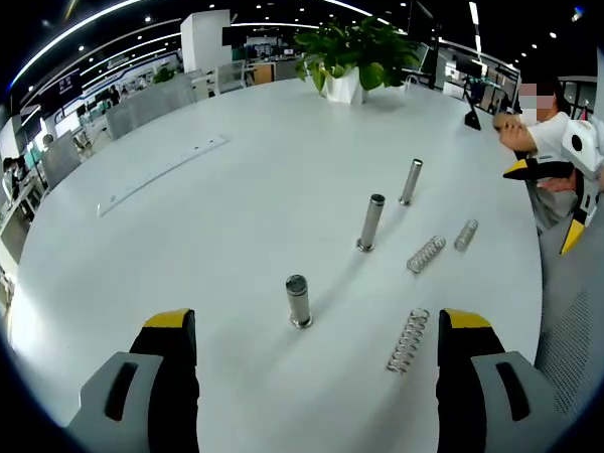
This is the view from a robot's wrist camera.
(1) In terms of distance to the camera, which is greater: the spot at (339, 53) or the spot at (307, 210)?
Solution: The spot at (339, 53), I'd say.
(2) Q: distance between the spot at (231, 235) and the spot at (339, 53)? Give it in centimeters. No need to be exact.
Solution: I'd say 54 cm.
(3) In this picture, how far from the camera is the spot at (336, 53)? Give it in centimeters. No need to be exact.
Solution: 43 cm or so.
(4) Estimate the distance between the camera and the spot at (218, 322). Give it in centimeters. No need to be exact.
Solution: Looks like 15 cm.
